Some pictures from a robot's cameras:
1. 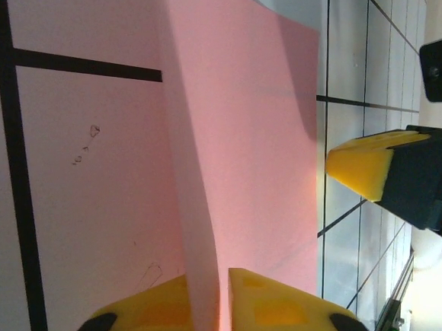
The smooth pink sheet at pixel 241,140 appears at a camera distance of 144 mm.
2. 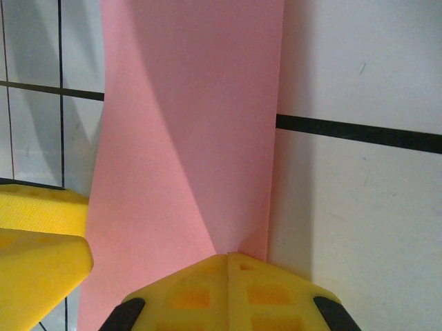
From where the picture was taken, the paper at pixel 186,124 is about 99 mm away.
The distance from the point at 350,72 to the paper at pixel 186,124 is 56 mm.
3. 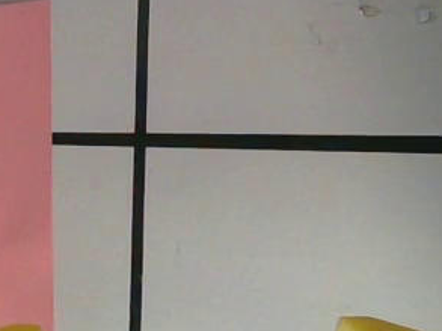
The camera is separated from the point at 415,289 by 140 mm.
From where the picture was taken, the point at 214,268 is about 160 mm away.
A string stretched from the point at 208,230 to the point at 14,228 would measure 70 mm.
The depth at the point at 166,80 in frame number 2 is 103 mm.
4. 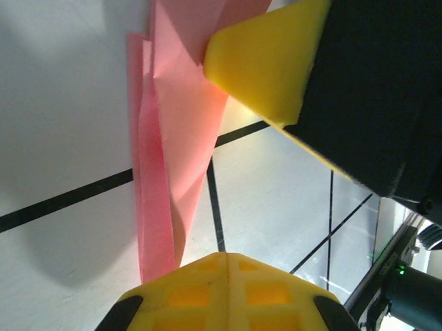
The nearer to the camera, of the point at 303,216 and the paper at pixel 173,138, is the paper at pixel 173,138.
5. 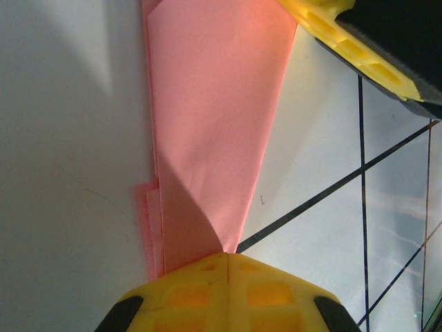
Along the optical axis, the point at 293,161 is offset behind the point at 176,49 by 39 mm.
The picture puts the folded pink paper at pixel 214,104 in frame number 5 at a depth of 81 mm.
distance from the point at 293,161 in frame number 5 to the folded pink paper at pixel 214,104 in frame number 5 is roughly 46 mm
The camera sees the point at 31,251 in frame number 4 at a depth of 71 mm.
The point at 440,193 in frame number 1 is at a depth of 183 mm.
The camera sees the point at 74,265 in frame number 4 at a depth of 80 mm.
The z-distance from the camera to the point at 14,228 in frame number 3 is 190 mm.
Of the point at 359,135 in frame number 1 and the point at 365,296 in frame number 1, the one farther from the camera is the point at 365,296 in frame number 1.
